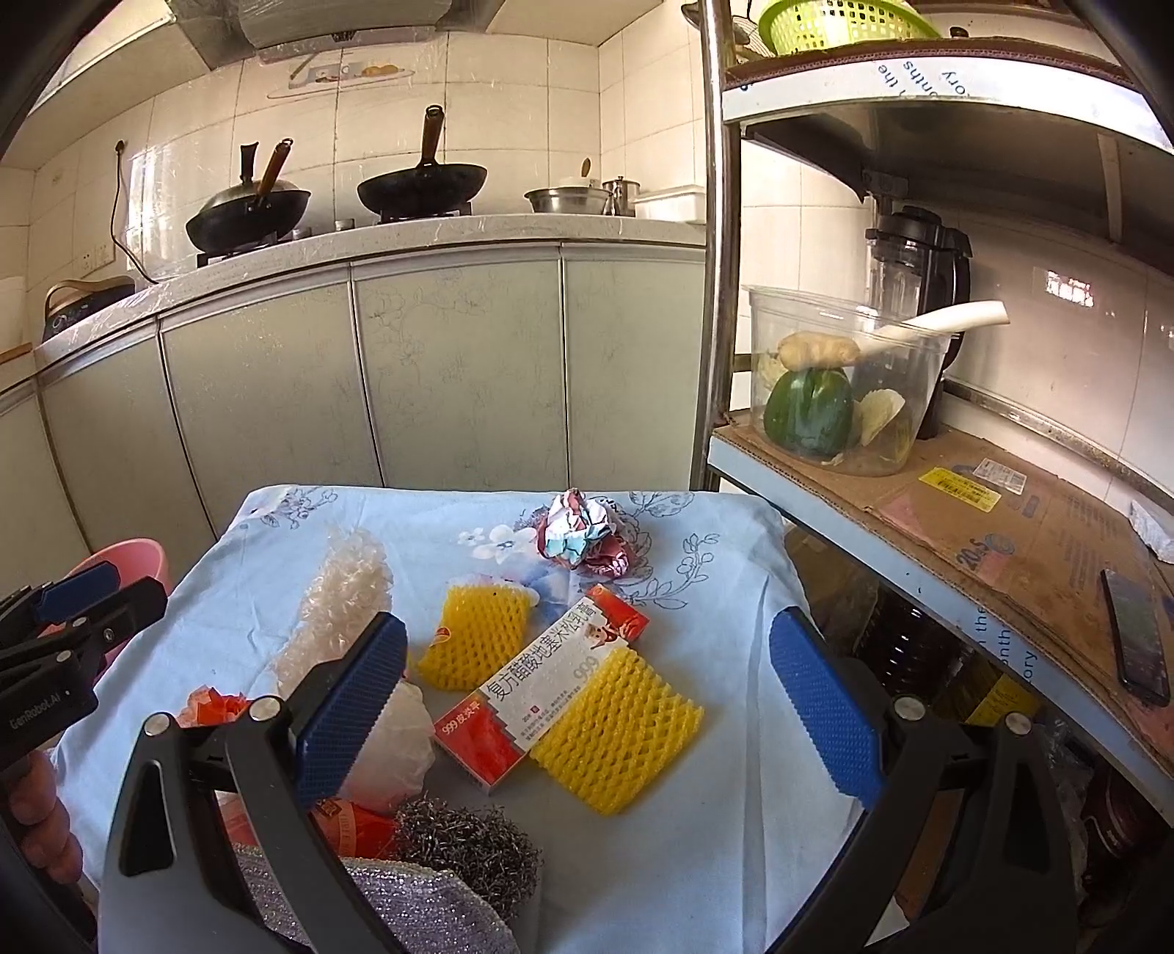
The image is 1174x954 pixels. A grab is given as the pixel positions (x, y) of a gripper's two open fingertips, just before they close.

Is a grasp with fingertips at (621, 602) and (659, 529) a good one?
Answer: No

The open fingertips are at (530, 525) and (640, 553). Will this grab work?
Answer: Yes

